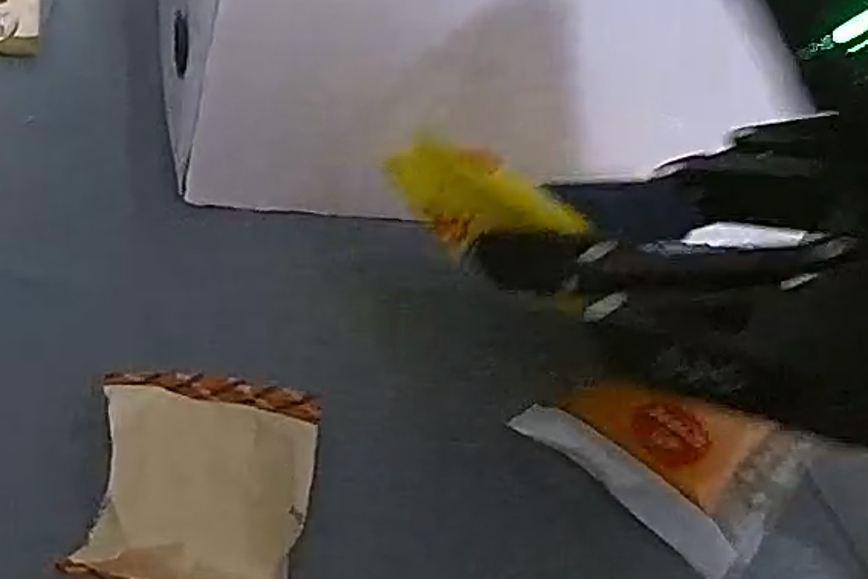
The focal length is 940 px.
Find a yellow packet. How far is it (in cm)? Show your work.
Location: (479, 188)
Opposite edges: (452, 249), (504, 164)
Apparent size = sqrt((504 - 452)^2 + (249 - 164)^2) = 100 px
True size: about 2.9 cm
Distance from the camera = focal length * true size / apparent size = 940 * 2.9 / 100 = 27.3 cm
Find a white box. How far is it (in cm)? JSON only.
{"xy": [463, 58], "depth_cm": 30.4}
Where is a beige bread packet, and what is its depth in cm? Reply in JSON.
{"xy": [204, 494], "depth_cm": 21.2}
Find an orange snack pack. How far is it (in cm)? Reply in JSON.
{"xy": [670, 440], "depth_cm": 27.3}
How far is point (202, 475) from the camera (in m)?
0.215
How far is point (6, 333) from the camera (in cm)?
25.5
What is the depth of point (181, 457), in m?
0.218
